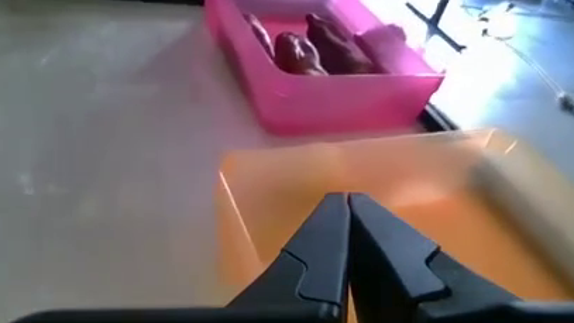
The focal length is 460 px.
Determine the distance from the spot at pixel column 478, row 26 to the spot at pixel column 74, row 258. (in millimeters)
~3771 mm
Determine the distance from the spot at pixel column 58, row 40 to the spot at pixel column 240, row 110. (in millimeters)
~194 mm
Determine the distance from the spot at pixel column 380, row 302 to the spot at pixel column 151, row 292. (in millimeters)
~220 mm
what is distance of the spot at pixel column 240, row 110 to the camera
(in millimeters)
~423 mm
Tell me the distance from the viewpoint to the spot at pixel column 58, row 40. (in millimeters)
~447 mm
Check if the spot at pixel column 380, row 302 is closer to camera than the spot at pixel column 151, row 292. Answer yes or no.
yes
